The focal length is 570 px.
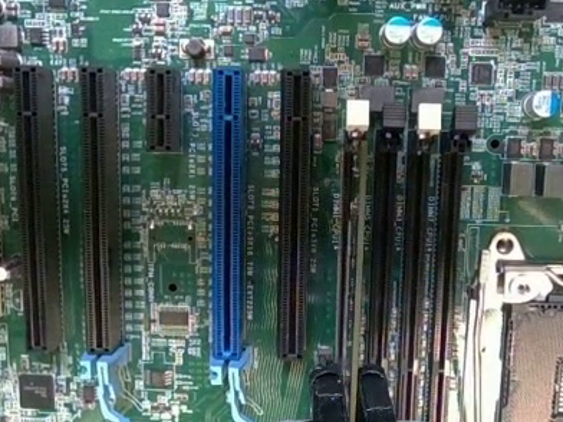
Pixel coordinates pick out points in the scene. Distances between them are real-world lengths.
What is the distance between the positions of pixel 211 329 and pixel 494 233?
0.321 ft

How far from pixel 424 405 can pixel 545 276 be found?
5.8 centimetres

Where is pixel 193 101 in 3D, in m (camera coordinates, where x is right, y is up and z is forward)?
(-0.028, 0.035, 0.182)

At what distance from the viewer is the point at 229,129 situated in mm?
174

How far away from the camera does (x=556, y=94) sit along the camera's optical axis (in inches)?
6.63

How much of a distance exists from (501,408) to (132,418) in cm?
12.5

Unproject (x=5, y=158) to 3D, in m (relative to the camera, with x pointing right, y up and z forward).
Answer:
(-0.089, 0.017, 0.186)

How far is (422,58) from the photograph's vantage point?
176 millimetres

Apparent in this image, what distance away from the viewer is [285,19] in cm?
17.8

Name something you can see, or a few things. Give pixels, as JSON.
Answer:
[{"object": "ram", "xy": [356, 293]}]

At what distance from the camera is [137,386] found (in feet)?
0.632

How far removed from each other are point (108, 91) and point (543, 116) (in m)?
0.133

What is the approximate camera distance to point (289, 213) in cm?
17.7

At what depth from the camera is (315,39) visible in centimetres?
17.8

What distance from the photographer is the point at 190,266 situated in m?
0.187
